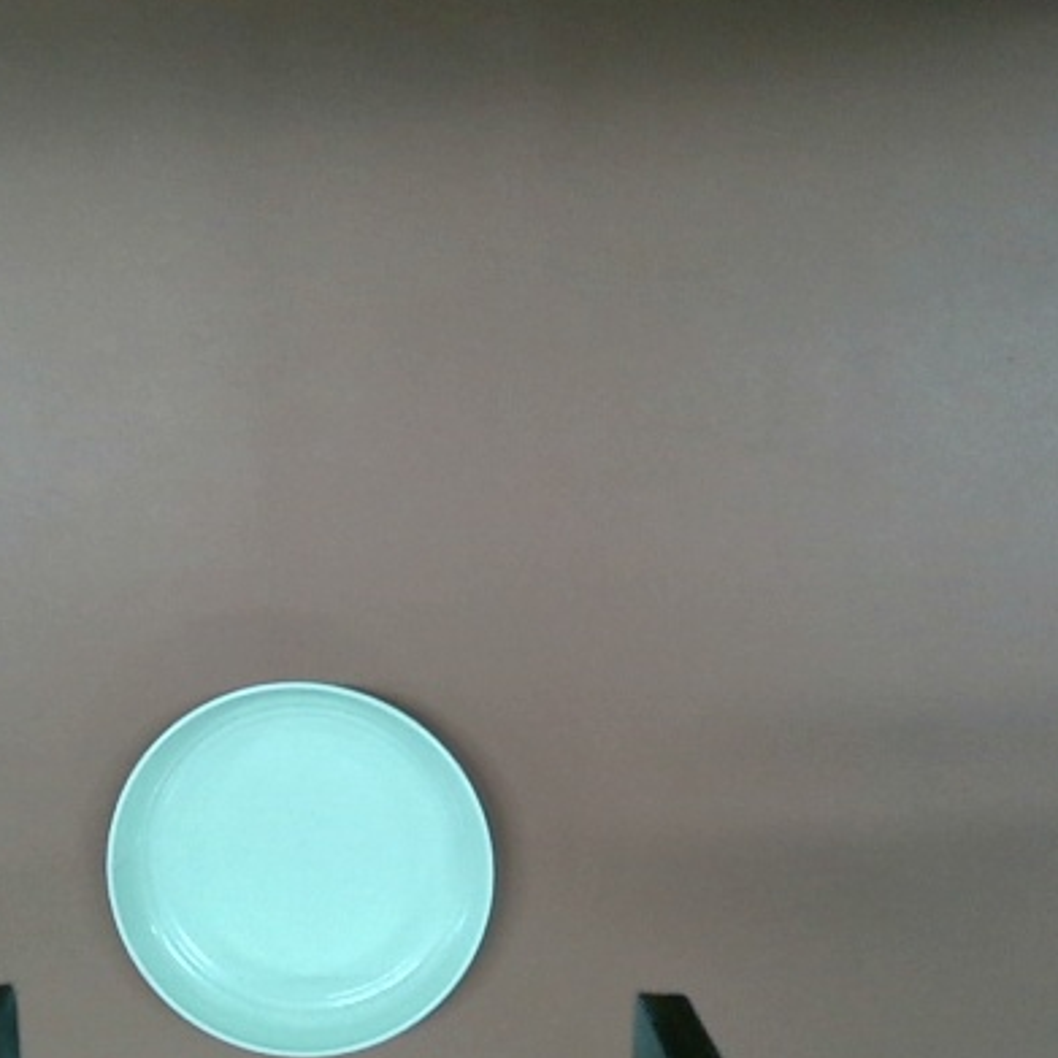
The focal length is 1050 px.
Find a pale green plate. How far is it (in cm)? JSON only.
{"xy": [299, 834], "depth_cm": 55.5}
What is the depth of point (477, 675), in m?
0.55
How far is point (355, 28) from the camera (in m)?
0.51
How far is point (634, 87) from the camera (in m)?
0.51
